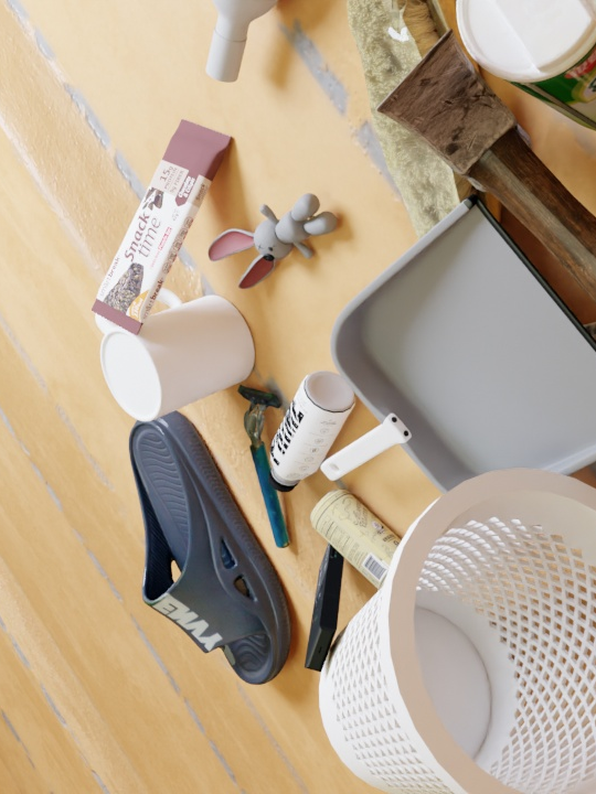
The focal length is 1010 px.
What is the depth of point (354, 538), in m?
0.739
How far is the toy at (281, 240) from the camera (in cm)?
70.9
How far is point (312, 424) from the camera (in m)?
0.738
